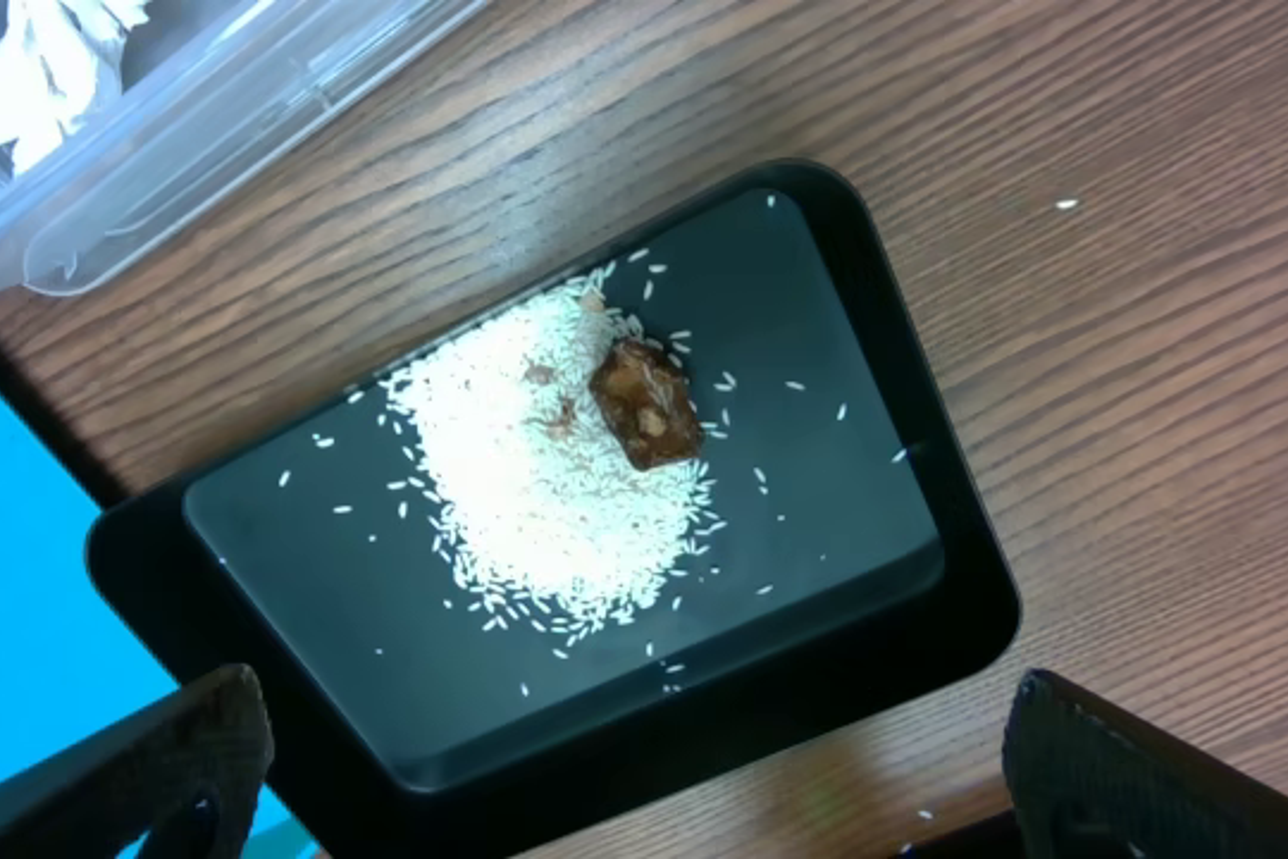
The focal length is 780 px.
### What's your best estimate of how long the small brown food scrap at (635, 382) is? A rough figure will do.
4 cm

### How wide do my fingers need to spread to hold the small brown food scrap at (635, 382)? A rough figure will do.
3 cm

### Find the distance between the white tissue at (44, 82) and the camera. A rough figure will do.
22 cm

